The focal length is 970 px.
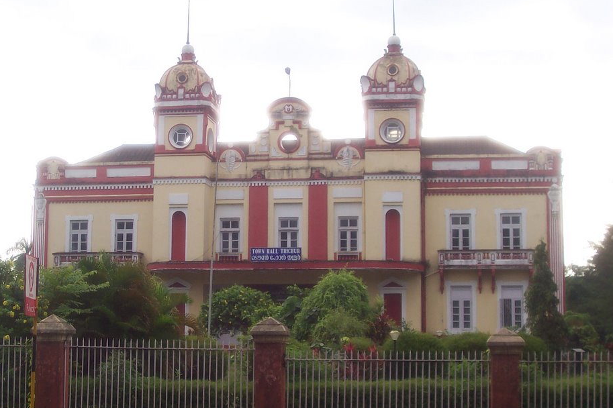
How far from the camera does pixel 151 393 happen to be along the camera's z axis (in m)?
17.6

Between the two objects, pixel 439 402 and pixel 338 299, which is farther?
pixel 338 299

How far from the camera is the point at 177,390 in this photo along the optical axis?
1739 cm

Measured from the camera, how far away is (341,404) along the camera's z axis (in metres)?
17.3

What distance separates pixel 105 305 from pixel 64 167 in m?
22.5

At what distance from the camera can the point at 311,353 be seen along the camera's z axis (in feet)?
74.7

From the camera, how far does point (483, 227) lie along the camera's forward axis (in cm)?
4023

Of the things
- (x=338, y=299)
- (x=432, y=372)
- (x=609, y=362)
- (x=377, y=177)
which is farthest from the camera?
(x=377, y=177)

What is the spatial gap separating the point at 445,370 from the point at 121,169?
83.0 ft

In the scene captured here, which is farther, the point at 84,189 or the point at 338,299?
the point at 84,189

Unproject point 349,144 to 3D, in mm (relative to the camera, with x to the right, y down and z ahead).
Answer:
(1797, -2486, 40493)

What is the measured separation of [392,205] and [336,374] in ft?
71.4

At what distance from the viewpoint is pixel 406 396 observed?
56.3 ft

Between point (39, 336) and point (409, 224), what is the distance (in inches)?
925

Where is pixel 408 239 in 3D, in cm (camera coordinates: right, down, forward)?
(413, 143, 3914)

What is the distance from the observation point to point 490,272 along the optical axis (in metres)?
39.1

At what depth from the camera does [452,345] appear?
26.5 m

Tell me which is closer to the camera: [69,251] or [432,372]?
[432,372]

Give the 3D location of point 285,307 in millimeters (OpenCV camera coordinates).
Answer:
(-744, 3710, 34521)

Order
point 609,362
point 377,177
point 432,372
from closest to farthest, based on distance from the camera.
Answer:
point 609,362
point 432,372
point 377,177

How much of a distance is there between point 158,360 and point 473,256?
21.6m

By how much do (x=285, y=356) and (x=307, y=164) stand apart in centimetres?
2396

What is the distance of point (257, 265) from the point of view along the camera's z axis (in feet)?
127
